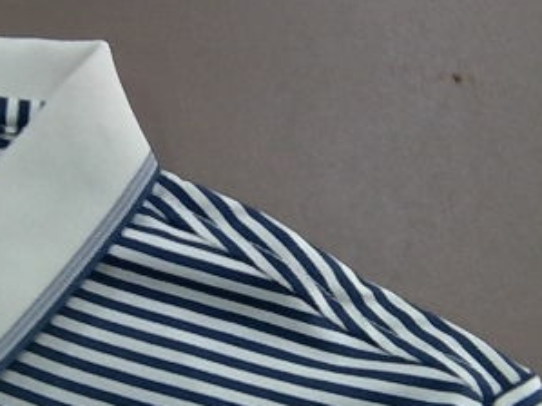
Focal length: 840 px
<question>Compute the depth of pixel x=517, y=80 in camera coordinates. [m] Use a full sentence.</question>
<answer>Pixel x=517, y=80 lies at roughly 0.276 metres from the camera.</answer>
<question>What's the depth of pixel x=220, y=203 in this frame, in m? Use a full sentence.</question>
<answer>Pixel x=220, y=203 appears at a camera distance of 0.238 metres.</answer>
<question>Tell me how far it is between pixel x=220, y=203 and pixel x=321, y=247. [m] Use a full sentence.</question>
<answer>Pixel x=220, y=203 and pixel x=321, y=247 sit about 0.033 metres from each other.</answer>
